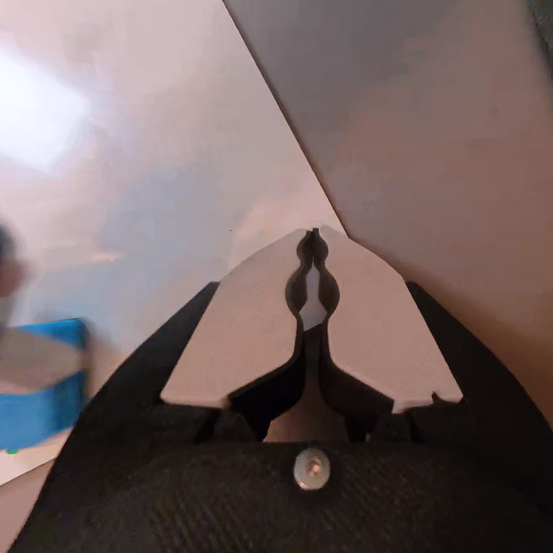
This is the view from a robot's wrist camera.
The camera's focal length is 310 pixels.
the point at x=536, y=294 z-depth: 0.12 m.
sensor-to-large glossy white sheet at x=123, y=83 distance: 0.18 m.
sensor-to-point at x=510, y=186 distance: 0.13 m.
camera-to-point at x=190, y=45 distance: 0.17 m.
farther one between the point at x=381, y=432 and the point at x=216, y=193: The point at x=216, y=193.
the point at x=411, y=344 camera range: 0.07 m.
